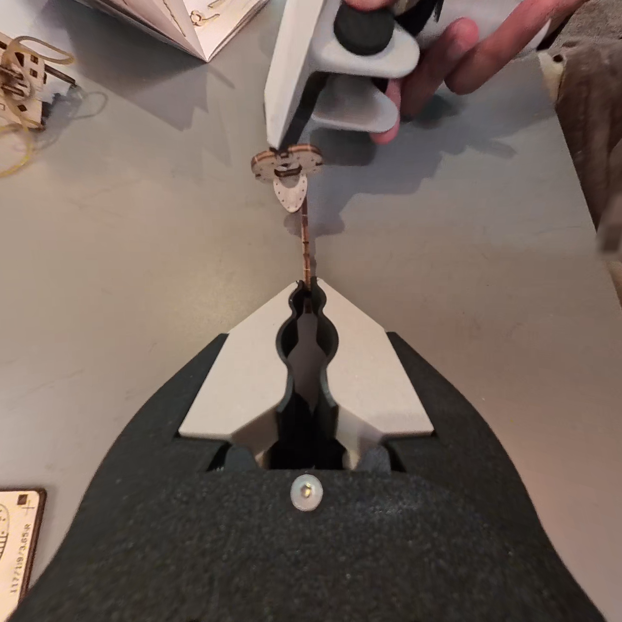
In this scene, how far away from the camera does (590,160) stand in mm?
224

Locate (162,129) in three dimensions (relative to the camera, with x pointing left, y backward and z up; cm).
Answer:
(10.5, -18.4, 12.8)

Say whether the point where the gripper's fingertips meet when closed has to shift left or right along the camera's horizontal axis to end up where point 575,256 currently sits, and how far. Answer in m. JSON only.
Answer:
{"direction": "right", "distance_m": 0.160}

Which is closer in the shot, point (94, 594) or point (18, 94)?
point (94, 594)

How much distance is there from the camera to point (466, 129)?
182 millimetres

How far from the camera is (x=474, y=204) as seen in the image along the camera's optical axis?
168mm

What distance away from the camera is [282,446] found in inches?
5.22

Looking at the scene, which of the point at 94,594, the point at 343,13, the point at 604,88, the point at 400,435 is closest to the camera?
the point at 94,594

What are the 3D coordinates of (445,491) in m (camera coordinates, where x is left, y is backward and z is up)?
(-0.026, -0.050, -0.035)

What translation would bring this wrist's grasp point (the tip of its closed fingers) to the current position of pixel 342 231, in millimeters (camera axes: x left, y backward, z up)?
(-20, -11, 35)

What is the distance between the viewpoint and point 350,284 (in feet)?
0.508

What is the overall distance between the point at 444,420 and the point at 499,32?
0.625ft

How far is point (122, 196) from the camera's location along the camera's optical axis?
0.170 meters

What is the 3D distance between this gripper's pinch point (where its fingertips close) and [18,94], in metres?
0.221

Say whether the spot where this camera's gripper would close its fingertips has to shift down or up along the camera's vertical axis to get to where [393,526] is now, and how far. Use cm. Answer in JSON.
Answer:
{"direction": "down", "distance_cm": 5.2}

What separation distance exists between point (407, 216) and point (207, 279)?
0.427 ft

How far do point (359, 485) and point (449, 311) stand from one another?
0.414 feet

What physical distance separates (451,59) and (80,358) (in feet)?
0.847

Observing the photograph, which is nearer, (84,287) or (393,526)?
(393,526)

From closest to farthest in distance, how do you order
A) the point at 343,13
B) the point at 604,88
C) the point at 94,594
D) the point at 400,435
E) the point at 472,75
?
the point at 94,594
the point at 400,435
the point at 343,13
the point at 472,75
the point at 604,88

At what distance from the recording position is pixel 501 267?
156mm

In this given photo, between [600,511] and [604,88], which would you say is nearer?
[600,511]

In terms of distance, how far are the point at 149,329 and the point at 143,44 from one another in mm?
230

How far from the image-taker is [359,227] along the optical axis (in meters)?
0.164

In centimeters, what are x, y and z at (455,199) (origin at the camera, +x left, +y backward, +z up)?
(-9.4, -16.9, 7.2)

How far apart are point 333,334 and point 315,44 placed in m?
0.121

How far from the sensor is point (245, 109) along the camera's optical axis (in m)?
0.188
